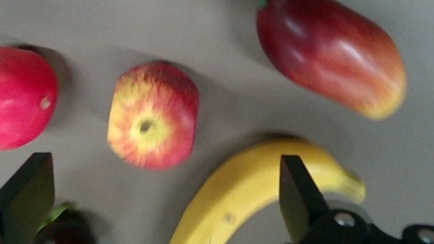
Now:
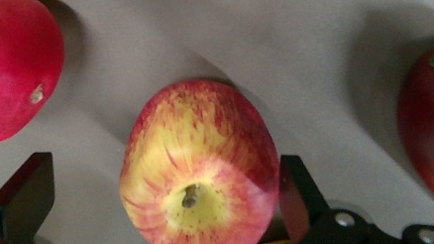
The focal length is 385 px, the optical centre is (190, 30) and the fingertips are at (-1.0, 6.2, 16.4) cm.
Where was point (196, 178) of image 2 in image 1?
[141, 113]
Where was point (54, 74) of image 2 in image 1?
[54, 90]
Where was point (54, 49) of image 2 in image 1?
[48, 75]
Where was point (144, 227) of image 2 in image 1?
[125, 155]
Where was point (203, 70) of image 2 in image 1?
[145, 59]
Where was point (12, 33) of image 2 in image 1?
[21, 71]
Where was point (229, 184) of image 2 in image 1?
[161, 110]
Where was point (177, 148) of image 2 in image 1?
[125, 100]
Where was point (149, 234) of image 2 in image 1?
[130, 158]
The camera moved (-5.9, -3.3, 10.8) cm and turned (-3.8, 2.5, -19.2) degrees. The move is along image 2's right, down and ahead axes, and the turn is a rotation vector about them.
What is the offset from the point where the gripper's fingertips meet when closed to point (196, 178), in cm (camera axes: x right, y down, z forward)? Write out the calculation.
Same point in image 1: (141, 113)
Lens distortion: small
Without the rotation = (141, 113) rotated by (3.8, -2.5, 19.2) degrees = (104, 64)
Parallax in y = 64 - 178 = -114 px
Pixels from centre = 64 - 30 = 34 px
Depth = (focal length * move down - pixels from centre * move ahead) / parallax = (385 * (-3.3) - 34 * 10.8) / (-114) = (-1270.5 - 367.2) / (-114) = -1637.7 / (-114) = 14.4 cm
Right of the camera = (x - centre x) * depth / focal length = (196 - 190) * 14.4 / 385 = 0.2 cm
Down from the camera = (y - centre y) * depth / focal length = (178 - 30) * 14.4 / 385 = 5.5 cm
From the fingertips = (right, down, depth) - fingertips = (0.2, 5.5, 14.4) - (-1.0, 6.2, 16.4) = (1.2, -0.7, -2.0) cm
Between the fingers? yes
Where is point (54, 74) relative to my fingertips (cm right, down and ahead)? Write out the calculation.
Same point in image 1: (54, 90)
Lens distortion: small
Without the rotation = (54, 90) rotated by (3.8, -2.5, 19.2) degrees = (28, 14)
Parallax in y = 14 - 74 = -60 px
Pixels from centre = 14 - 30 = -16 px
Depth = (focal length * move down - pixels from centre * move ahead) / parallax = (385 * (-3.3) - (-16) * 10.8) / (-60) = (-1270.5 - (-172.8)) / (-60) = -1097.7 / (-60) = 18.3 cm
Right of the camera = (x - centre x) * depth / focal length = (54 - 190) * 18.3 / 385 = -6.5 cm
Down from the camera = (y - centre y) * depth / focal length = (74 - 30) * 18.3 / 385 = 2.1 cm
From the fingertips = (right, down, depth) - fingertips = (-6.5, 2.1, 18.3) - (-1.0, 6.2, 16.4) = (-5.5, -4.1, 1.9) cm
Between the fingers? no
